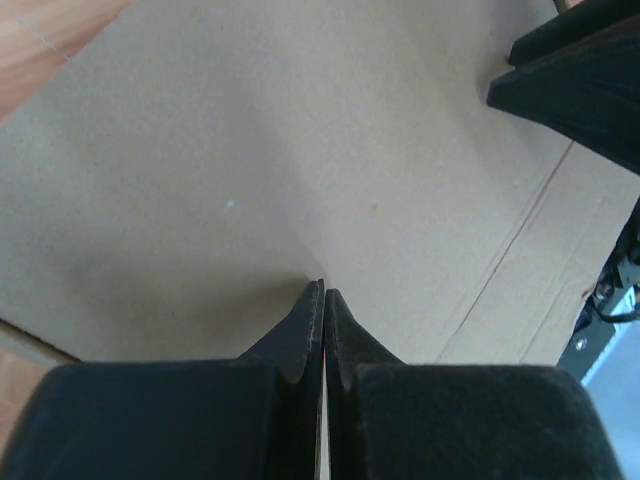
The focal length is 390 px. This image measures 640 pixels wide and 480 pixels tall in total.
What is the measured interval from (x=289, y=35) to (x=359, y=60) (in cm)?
3.0

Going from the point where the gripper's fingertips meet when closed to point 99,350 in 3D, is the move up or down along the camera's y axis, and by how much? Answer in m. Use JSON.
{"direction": "down", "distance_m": 0.018}

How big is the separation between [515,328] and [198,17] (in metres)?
0.22

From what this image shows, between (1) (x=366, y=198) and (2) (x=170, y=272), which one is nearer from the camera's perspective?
(2) (x=170, y=272)

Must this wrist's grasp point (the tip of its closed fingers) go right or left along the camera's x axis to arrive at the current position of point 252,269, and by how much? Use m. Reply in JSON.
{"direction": "left", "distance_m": 0.027}

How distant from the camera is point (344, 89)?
0.502ft

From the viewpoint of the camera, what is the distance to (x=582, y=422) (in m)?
0.03

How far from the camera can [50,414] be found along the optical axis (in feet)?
0.10

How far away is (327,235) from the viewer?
0.16m

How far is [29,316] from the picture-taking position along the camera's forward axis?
0.12 metres

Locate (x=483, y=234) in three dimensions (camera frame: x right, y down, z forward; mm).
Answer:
(79, -5, 196)

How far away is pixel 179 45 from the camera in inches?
4.93

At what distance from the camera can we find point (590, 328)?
0.35 metres

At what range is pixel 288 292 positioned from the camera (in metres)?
0.16

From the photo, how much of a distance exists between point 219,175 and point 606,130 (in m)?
0.15

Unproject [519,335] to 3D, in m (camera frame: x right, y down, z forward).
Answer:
(0.112, 0.053, 0.225)

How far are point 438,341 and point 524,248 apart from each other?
2.83 inches

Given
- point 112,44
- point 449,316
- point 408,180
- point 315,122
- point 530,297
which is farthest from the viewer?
point 530,297

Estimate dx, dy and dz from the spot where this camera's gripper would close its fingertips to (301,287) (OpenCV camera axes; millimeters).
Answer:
(-9, -1, 8)

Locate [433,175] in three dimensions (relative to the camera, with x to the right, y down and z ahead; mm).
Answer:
(49, -31, 177)

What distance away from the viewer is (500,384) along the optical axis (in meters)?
0.03

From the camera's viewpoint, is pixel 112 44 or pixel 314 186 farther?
pixel 314 186

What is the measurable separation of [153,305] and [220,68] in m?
0.09

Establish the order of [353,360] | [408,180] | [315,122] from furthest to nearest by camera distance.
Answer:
[408,180] → [315,122] → [353,360]

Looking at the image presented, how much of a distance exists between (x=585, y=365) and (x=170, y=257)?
0.38 meters

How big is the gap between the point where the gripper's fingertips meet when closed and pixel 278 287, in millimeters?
18

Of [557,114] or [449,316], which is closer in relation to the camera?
[557,114]
